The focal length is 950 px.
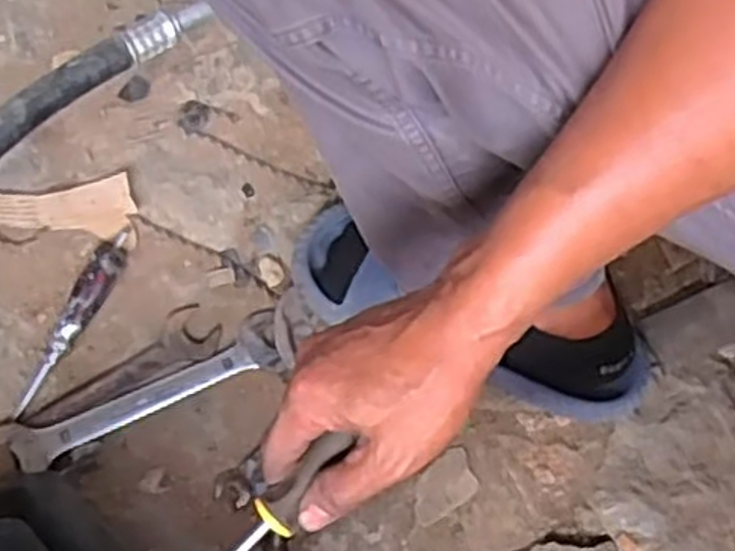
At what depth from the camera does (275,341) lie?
79.3 centimetres

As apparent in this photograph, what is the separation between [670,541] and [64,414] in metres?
0.494

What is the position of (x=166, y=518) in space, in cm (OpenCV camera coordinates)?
(-15.9, 19.3, 75.1)

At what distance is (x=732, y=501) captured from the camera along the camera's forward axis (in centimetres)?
76.3

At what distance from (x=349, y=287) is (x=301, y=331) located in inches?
2.60

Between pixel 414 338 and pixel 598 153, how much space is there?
0.113 meters

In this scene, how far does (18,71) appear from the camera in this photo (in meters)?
0.848

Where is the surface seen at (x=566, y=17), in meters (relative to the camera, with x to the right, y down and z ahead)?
(0.089, -0.115, 0.422)

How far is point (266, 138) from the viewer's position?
859 millimetres

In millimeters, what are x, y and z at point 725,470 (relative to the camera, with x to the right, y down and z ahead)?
(285, 155, 766)

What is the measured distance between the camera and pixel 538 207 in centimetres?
40.8

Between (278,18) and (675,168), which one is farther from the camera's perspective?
(278,18)

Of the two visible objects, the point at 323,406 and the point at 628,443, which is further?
the point at 628,443

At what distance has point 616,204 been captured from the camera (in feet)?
1.304

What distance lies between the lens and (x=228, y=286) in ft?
2.651

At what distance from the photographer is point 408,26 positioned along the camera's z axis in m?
0.422

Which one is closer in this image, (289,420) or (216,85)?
(289,420)

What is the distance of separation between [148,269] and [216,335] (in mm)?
86

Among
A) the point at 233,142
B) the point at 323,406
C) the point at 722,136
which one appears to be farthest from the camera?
the point at 233,142

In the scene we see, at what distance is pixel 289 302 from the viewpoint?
0.783 m

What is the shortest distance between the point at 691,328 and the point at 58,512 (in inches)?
20.40

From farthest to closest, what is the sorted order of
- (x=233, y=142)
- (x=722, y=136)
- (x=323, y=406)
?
1. (x=233, y=142)
2. (x=323, y=406)
3. (x=722, y=136)

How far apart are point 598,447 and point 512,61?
44.1cm
